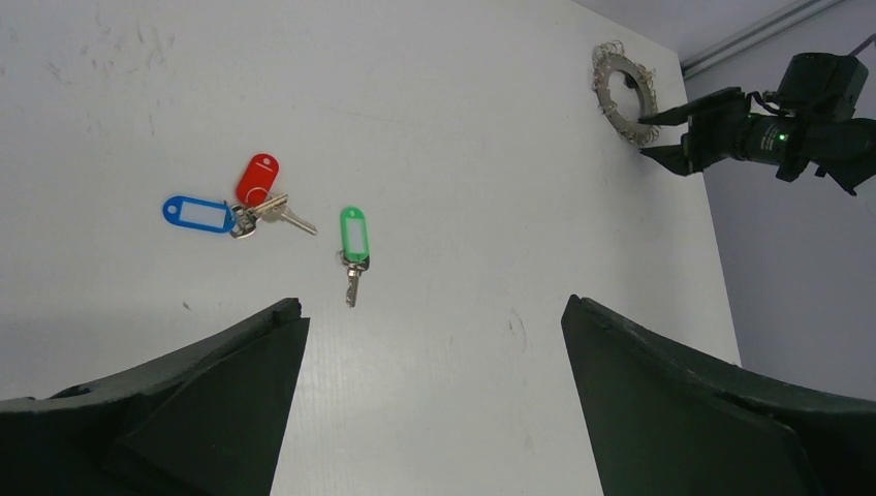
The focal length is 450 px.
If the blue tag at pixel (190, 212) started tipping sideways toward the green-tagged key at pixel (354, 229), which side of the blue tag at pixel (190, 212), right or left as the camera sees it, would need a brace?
right
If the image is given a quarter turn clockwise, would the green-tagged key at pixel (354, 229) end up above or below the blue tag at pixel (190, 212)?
below
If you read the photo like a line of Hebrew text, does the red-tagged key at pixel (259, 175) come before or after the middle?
after
